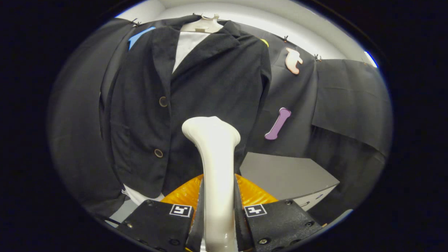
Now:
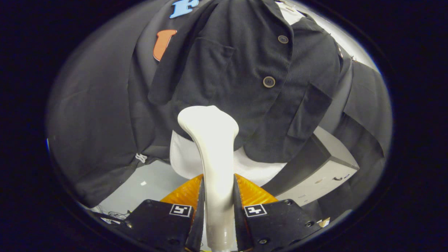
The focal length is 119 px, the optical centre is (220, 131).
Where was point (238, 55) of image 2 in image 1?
[132, 132]
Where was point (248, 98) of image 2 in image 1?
[148, 164]
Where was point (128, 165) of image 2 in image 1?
[117, 198]
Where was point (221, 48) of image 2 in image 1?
[122, 129]
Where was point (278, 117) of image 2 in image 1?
[178, 174]
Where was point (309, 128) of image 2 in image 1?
hidden
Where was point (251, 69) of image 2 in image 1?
[142, 143]
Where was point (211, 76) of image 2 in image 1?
[124, 151]
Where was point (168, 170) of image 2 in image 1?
hidden
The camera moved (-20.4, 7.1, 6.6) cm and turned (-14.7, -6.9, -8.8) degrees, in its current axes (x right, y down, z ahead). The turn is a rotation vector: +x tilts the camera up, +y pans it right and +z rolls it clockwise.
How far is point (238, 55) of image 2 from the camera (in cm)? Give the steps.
Match in image 1: (132, 132)
Lens distortion: too large to triangulate
Depth by eye ≈ 16.8 cm
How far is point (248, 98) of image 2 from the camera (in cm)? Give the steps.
Match in image 1: (148, 164)
Lens distortion: too large to triangulate
Depth by eye ≈ 21.0 cm
